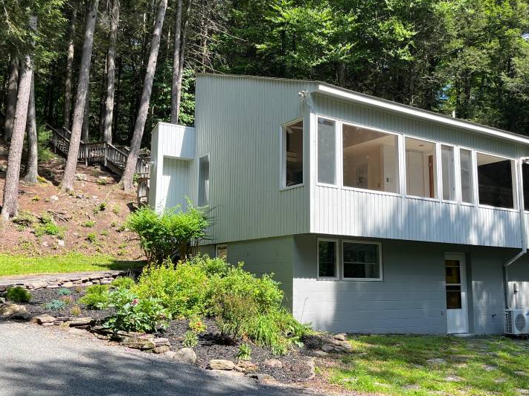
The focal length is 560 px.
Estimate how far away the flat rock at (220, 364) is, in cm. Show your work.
Edge pixels: (208, 363), (235, 365)
Actual size: about 37.0 cm
Apparent size = sqrt((235 - 208)^2 + (365 - 363)^2) = 27 px
Depth = focal length * actual size / apparent size = 560 * 37.0 / 27 = 767.4 cm
